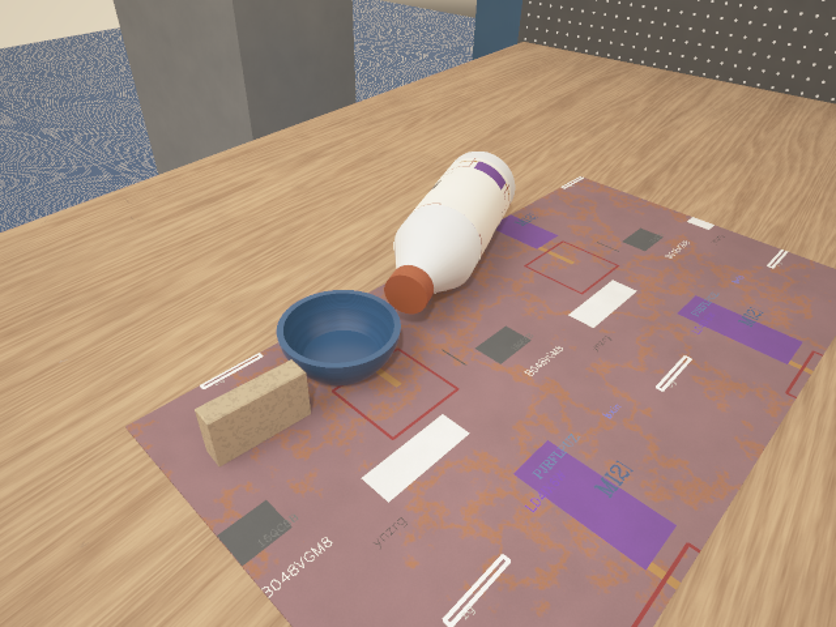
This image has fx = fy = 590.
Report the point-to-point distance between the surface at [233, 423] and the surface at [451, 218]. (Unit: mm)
198
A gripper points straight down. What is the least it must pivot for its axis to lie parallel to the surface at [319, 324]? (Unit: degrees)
32
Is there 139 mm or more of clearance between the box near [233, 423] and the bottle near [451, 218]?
No.
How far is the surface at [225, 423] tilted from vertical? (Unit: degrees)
1
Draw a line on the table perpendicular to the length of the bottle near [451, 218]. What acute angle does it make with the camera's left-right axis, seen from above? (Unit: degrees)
20
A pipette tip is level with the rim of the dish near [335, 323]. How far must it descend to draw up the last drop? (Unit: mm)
23
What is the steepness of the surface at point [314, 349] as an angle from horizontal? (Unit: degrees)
2
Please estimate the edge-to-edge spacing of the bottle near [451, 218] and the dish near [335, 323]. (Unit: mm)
5
